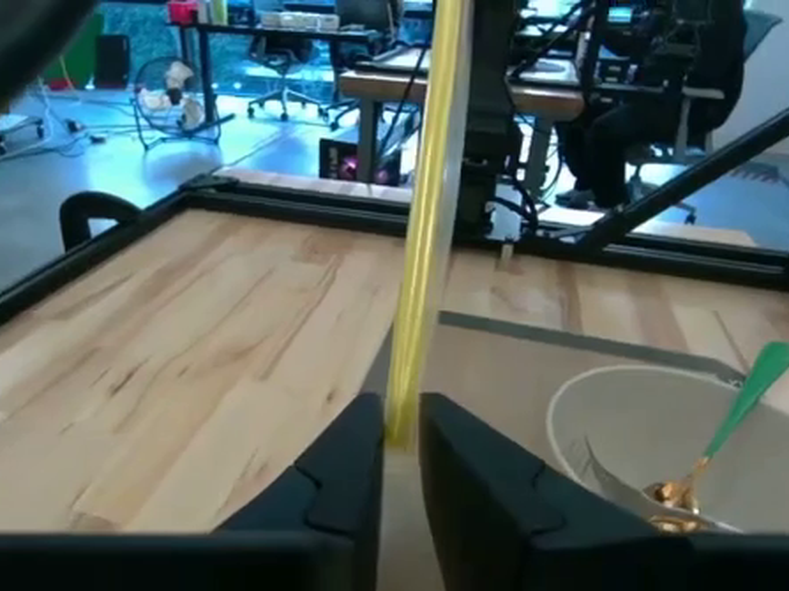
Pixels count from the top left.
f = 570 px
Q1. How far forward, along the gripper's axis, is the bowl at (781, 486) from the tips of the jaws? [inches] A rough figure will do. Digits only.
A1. 6

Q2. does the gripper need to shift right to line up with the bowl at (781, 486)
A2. Yes.

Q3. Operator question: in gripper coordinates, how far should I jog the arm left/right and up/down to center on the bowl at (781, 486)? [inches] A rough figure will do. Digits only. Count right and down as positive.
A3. 9, 5

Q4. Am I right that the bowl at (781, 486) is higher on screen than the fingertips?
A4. No.

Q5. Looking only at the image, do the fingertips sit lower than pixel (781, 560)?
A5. No.

